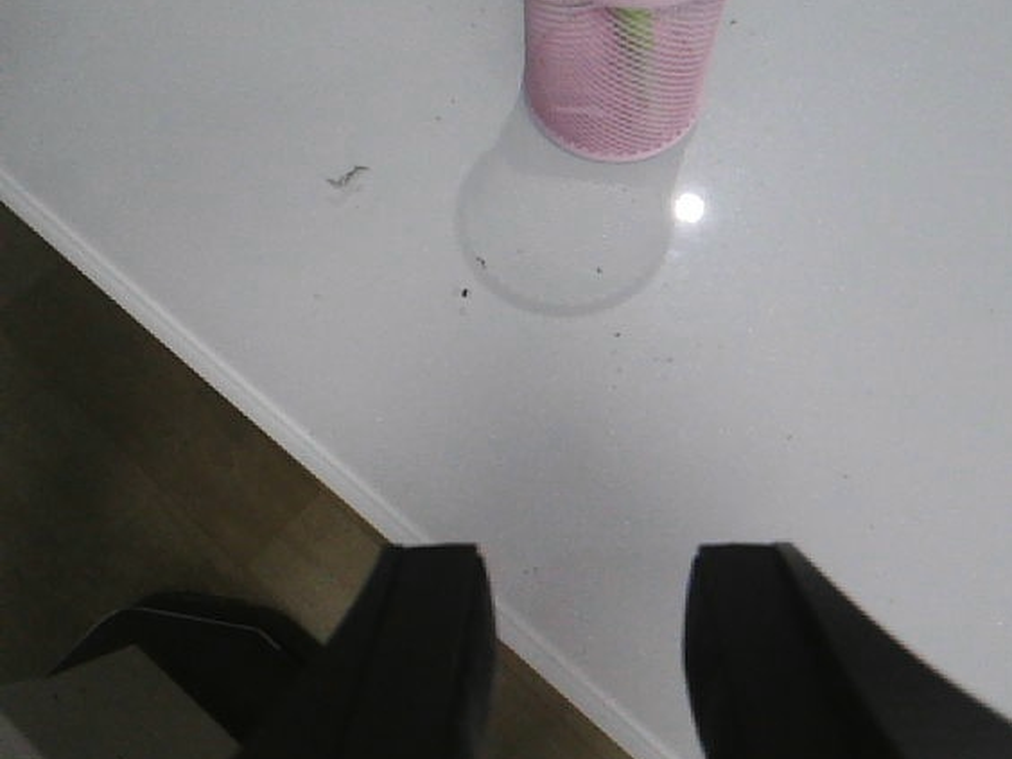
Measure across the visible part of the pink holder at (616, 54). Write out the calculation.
Physical size ≈ 7.3 cm
Edge pixels: (526, 62), (707, 62)
Size in the image = 707 - 526 = 181 px
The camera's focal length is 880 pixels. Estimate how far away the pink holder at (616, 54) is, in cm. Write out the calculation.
Depth = focal length × physical size / size in the image = 880 × 7.3 / 181 = 35.5 cm
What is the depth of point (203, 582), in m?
1.132
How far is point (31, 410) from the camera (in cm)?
120.8
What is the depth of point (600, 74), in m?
0.339
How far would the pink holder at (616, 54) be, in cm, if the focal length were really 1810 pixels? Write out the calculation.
Depth = focal length × physical size / size in the image = 1810 × 7.3 / 181 = 73.0 cm
